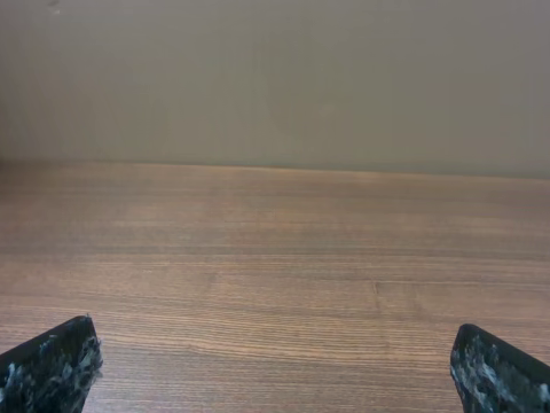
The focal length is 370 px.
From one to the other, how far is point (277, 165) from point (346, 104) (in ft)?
0.500

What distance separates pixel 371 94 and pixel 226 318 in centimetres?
41.4

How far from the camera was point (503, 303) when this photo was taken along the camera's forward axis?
1.152ft

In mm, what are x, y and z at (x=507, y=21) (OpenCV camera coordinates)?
(326, -260, 512)

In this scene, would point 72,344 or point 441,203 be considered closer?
point 72,344

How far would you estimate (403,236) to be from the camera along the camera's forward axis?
450mm

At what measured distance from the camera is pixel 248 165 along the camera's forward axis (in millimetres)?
646

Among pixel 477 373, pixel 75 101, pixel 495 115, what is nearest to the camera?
pixel 477 373

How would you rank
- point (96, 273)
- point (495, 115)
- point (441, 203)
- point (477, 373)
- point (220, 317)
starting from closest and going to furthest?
point (477, 373)
point (220, 317)
point (96, 273)
point (441, 203)
point (495, 115)

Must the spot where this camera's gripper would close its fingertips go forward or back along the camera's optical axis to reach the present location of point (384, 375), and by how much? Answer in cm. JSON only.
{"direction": "forward", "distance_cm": 18.7}

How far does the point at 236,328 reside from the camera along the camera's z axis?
12.73 inches

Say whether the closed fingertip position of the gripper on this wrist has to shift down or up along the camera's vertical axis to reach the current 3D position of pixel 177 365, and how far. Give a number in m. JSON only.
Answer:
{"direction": "down", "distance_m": 0.090}

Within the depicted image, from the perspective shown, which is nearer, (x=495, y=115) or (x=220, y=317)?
(x=220, y=317)

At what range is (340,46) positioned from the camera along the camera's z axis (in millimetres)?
547

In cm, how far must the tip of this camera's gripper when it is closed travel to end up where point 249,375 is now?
21.1

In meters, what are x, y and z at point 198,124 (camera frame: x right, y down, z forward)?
(-0.127, -0.137, 0.622)

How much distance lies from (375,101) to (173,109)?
1.070ft

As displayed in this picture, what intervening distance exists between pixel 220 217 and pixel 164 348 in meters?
0.212

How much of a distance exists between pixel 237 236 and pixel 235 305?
11.5 centimetres

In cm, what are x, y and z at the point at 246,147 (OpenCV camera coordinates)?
(-4.8, -10.0, 63.4)

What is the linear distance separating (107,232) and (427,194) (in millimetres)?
446

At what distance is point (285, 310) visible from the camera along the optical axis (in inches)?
13.50

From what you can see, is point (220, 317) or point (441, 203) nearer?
point (220, 317)

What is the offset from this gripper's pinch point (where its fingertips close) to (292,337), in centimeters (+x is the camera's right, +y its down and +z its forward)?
(1.5, 7.7, 22.0)

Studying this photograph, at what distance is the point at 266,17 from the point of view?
0.537m

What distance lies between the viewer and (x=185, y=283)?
0.375 metres

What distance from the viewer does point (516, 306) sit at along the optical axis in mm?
347
